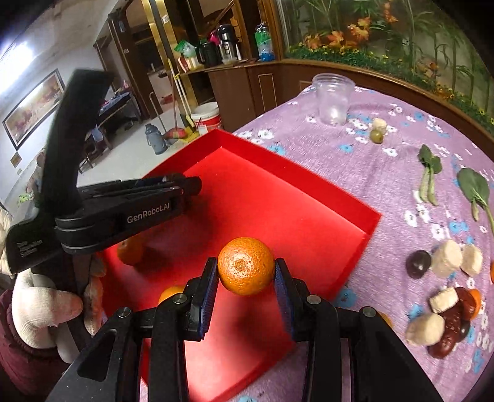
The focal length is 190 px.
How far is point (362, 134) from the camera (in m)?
0.261
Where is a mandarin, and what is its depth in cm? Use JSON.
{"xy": [245, 270], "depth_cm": 10.3}
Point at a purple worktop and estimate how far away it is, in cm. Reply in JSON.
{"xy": [386, 173], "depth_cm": 20.2}
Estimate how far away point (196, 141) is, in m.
0.240
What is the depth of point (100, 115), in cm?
217.8
